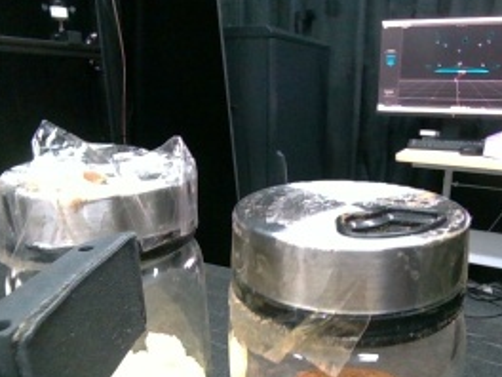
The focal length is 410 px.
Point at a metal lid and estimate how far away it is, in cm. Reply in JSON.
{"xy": [350, 248], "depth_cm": 7.3}
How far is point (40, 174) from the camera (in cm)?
10.4
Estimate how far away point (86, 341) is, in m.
0.071
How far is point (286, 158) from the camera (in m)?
1.652
